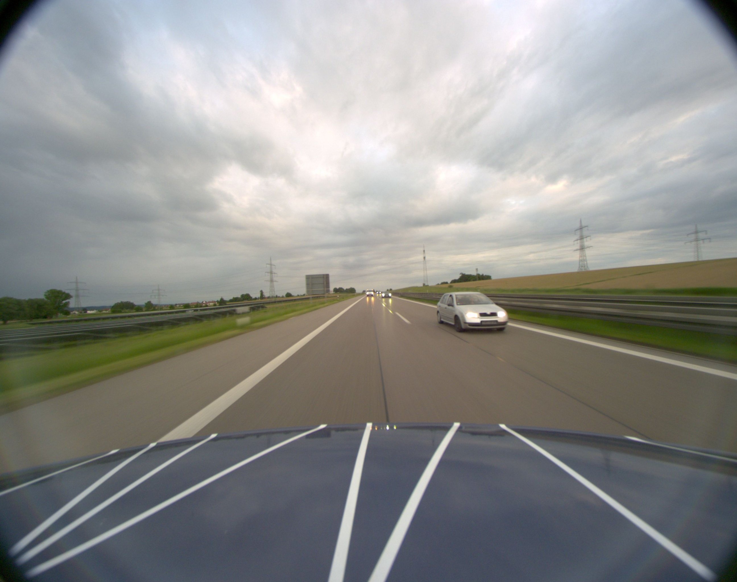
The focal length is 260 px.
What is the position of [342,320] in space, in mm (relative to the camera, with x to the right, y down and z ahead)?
(-1599, 1555, 15193)

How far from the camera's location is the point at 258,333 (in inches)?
432

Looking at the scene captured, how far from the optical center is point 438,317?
12.1 m

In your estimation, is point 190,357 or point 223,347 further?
point 223,347

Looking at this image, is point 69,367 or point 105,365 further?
point 105,365

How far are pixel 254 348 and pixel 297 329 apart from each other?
13.3 ft

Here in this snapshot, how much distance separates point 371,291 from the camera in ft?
261

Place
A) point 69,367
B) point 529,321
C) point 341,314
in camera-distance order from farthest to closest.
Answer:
1. point 341,314
2. point 529,321
3. point 69,367

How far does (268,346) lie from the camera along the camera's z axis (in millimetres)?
8272

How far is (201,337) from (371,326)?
725 centimetres

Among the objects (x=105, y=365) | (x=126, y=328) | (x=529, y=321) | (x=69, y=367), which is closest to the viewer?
(x=69, y=367)

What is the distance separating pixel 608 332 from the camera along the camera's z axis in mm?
7982

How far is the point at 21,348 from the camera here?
39.0 metres

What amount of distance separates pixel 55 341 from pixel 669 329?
78.0 metres

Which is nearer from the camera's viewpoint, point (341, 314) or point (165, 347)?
point (165, 347)

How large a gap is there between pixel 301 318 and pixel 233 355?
995 centimetres

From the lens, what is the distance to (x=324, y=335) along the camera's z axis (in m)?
10.1

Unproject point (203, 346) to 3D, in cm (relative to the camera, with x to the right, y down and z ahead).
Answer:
(-545, 172, 846)

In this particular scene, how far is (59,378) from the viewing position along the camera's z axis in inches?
236

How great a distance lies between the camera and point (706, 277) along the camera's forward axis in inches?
1914

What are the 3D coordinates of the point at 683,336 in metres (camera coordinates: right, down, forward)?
(7.46, 1.02, 6.16)

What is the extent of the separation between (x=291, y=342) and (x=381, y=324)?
16.8 ft

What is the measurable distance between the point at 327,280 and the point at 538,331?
36220mm
